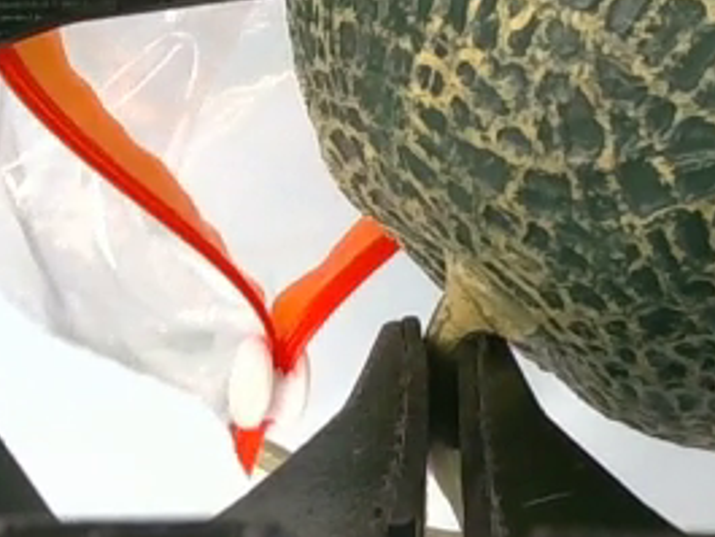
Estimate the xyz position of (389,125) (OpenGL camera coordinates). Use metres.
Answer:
(0.004, 0.018, -0.133)

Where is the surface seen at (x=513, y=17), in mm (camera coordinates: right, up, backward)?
(17, 27, -113)

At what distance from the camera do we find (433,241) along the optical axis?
140 mm

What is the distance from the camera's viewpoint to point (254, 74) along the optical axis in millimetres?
375

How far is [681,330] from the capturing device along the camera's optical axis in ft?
0.395

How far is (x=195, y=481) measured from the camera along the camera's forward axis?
0.363 metres

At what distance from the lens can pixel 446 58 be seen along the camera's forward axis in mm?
121

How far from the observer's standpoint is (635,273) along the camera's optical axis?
117 mm

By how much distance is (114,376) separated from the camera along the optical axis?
0.379 m

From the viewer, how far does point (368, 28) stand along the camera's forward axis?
0.432 ft

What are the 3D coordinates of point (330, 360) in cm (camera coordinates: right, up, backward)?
(-0.8, -3.0, -34.9)

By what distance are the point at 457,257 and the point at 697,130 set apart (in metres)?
0.041

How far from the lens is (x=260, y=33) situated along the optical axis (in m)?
0.373
